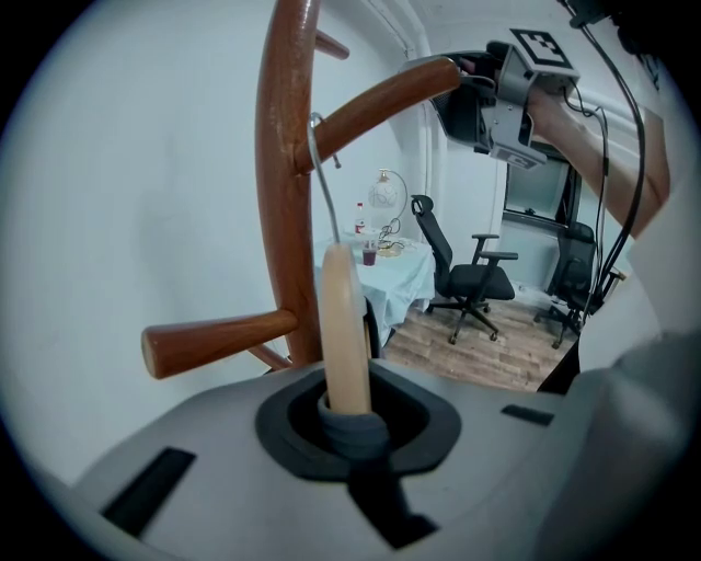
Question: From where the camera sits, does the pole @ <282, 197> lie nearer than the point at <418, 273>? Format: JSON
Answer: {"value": true}

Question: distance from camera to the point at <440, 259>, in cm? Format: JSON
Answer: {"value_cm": 100.4}

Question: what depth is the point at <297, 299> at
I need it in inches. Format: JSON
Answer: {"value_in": 4.3}

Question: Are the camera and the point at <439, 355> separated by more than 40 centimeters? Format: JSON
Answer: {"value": true}

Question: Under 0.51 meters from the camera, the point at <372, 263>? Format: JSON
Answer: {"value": false}

